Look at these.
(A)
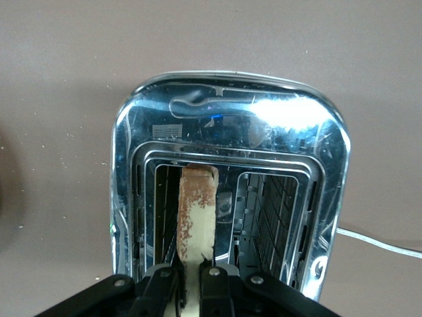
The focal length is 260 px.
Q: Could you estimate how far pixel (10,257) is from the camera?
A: 40.3 cm
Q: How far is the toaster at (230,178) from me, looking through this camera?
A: 15.9 cm
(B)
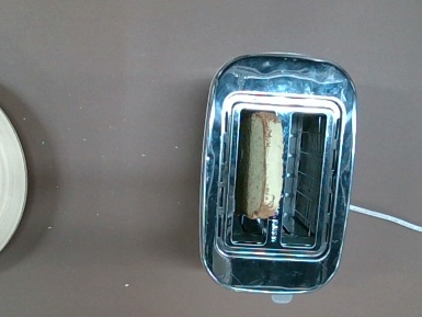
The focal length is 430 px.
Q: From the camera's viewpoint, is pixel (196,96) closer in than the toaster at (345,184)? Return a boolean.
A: false
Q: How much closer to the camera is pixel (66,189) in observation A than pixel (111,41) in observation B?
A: 23.2 cm
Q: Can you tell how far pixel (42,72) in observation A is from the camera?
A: 32.3 cm
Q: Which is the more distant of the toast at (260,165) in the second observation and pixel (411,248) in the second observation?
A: pixel (411,248) in the second observation
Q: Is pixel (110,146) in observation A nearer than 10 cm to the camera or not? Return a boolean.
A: false
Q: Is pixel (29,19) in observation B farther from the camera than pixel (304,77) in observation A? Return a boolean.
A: true
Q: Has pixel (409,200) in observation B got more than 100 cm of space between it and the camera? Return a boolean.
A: false
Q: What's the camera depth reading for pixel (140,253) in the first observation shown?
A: 17.7 cm
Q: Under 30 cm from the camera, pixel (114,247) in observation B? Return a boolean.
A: false
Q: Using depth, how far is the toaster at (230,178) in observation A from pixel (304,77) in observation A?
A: 21.1 cm
